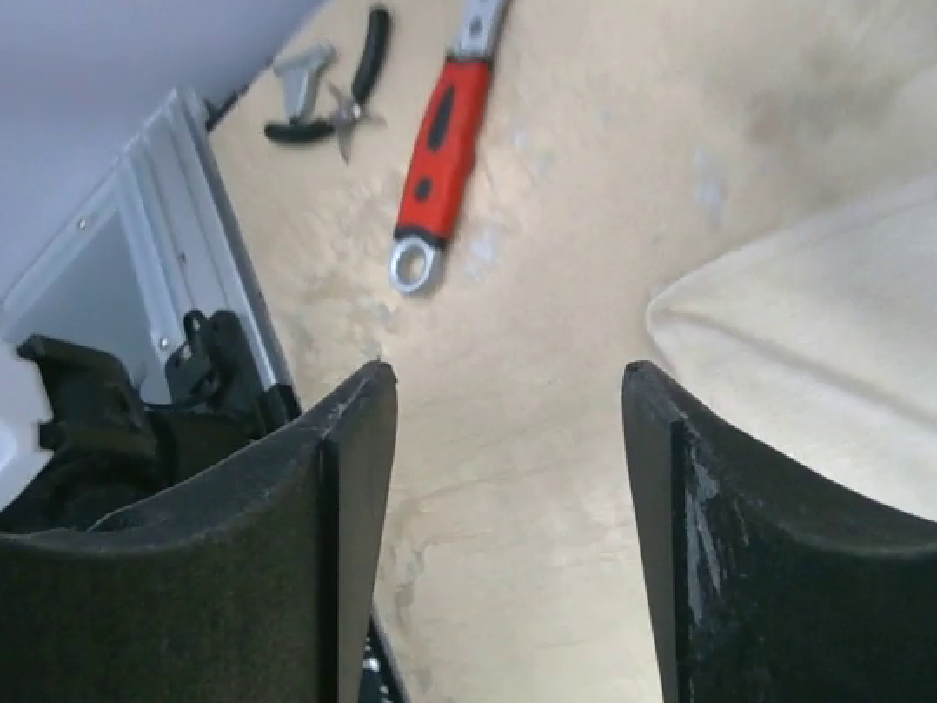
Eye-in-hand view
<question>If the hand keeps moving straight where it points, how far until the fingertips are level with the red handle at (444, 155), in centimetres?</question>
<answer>Something like 23.1 cm.</answer>
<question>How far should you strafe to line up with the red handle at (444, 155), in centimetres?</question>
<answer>Probably 3.7 cm left.</answer>
